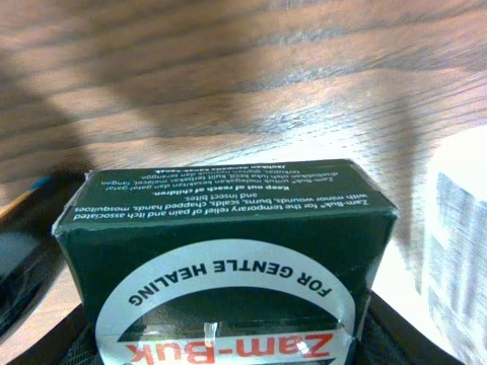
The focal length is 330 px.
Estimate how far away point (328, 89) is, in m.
0.139
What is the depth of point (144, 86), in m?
0.142
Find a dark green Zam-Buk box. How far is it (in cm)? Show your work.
Pixel: (223, 254)
Opposite edges: (68, 262), (378, 262)
Size in the image = 378 - 68 = 310 px
True size ≈ 5.8 cm
Distance = focal length × true size / size in the image = 330 × 5.8 / 310 = 6.2 cm
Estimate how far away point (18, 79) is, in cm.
14.3
